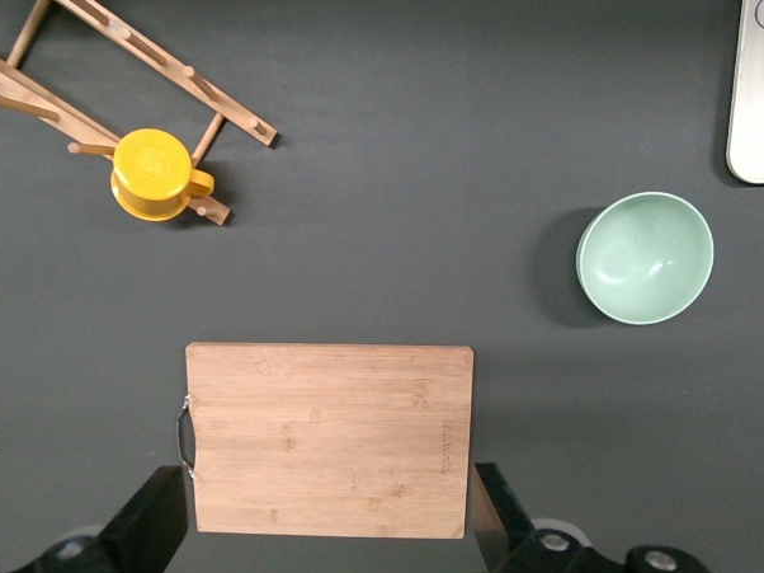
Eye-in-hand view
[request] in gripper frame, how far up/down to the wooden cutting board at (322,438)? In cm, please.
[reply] Go 12.6 cm down.
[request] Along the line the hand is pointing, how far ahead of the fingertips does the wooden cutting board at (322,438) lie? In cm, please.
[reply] It's 40.7 cm.
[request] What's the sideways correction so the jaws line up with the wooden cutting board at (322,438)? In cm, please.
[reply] About 3.6 cm left.
